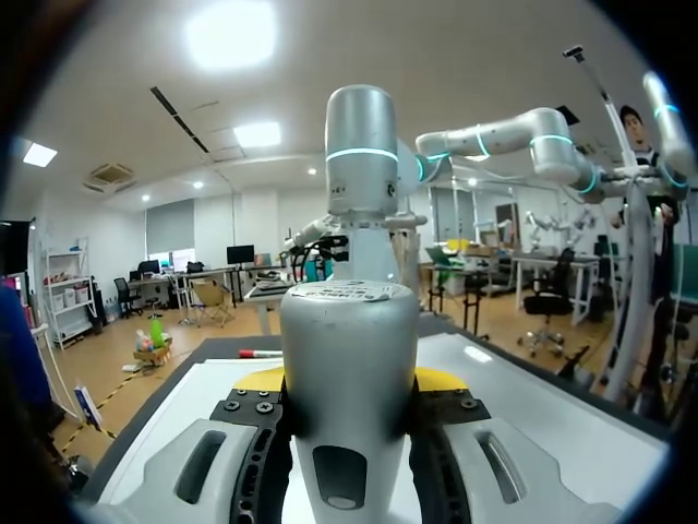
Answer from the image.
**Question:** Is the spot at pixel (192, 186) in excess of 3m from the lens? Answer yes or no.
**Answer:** yes

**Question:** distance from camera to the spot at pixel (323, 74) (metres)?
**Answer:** approximately 1.583m

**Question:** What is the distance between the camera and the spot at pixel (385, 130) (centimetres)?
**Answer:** approximately 26.3cm

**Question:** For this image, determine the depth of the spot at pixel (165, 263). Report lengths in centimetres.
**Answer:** approximately 396.5cm

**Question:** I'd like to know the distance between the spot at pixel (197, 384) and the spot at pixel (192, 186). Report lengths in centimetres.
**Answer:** approximately 486.9cm

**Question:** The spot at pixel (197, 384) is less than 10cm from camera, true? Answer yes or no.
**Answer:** no

